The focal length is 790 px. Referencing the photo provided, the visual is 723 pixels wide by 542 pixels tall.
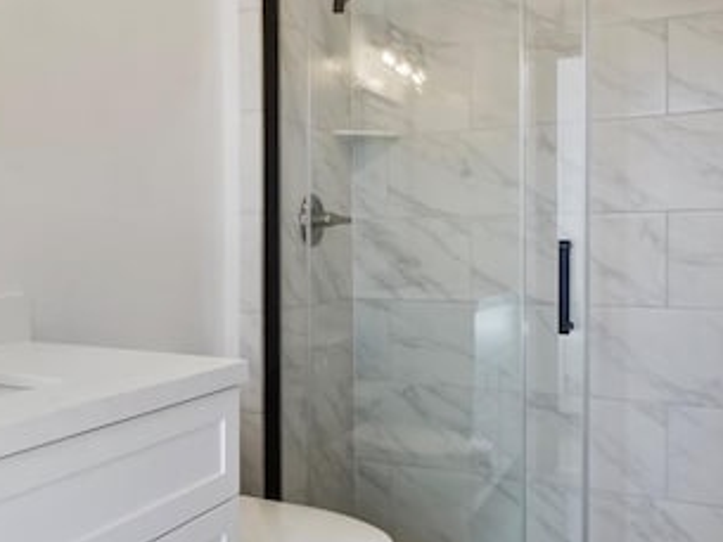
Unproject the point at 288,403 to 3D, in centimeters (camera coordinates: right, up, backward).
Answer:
(-24, -42, -251)

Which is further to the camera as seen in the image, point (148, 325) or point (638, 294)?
point (638, 294)

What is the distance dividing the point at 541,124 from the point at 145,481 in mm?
1668

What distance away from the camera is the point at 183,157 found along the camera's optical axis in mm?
2237

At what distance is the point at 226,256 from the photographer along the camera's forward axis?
2.47 meters

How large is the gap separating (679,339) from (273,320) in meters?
1.31

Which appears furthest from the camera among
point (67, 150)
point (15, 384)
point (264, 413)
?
point (264, 413)

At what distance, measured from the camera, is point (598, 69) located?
2776mm

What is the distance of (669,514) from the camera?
2.79 metres

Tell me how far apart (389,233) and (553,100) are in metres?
0.62

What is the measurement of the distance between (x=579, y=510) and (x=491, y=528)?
335 mm

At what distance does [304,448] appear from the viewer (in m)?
2.55

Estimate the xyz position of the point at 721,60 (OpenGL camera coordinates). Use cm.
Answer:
(111, 67, -268)

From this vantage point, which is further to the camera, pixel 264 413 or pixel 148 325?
pixel 264 413

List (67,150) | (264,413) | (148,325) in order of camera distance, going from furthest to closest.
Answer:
(264,413) > (148,325) > (67,150)

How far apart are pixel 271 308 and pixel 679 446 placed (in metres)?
1.39

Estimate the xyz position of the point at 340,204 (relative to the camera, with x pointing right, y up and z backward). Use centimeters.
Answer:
(-8, 22, -259)

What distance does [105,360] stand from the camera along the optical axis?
1322 mm

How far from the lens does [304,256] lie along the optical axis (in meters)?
2.54

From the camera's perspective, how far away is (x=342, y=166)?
2571mm

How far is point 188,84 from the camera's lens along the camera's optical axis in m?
2.26

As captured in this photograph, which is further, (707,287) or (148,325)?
(707,287)

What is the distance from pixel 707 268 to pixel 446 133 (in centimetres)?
96
